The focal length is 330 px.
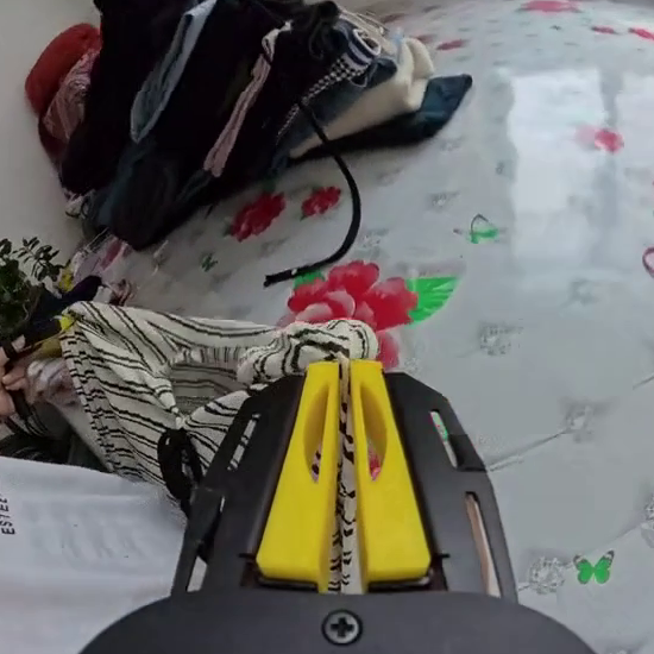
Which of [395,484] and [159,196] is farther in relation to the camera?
[159,196]

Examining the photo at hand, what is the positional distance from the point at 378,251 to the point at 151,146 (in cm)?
48.9

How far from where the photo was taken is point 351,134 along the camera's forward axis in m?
0.522

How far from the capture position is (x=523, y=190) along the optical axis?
351mm

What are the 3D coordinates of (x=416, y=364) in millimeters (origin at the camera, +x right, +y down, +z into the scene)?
(86, 35, 311)

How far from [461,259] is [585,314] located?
0.464 feet

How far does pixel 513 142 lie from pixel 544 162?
0.066m

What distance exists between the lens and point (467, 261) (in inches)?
13.42

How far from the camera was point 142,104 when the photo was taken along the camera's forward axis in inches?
16.80

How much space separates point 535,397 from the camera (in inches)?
9.57

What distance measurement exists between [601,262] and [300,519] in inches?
14.35

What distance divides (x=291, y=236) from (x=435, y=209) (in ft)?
0.714

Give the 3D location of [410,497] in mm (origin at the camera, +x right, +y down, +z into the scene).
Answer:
(19, 37, 65)

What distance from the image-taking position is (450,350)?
0.302 meters

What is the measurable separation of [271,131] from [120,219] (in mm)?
415

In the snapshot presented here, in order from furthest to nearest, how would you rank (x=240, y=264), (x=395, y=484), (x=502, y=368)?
(x=240, y=264) > (x=502, y=368) > (x=395, y=484)

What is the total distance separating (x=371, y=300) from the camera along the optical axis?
374mm

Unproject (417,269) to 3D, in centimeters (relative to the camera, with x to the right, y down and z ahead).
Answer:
(10.2, -6.6, 36.5)

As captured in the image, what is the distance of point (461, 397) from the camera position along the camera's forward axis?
27.5cm

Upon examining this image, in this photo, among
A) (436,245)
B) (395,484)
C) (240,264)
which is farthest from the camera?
(240,264)

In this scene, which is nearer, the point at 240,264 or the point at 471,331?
the point at 471,331

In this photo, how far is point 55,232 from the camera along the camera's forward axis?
41.58 inches
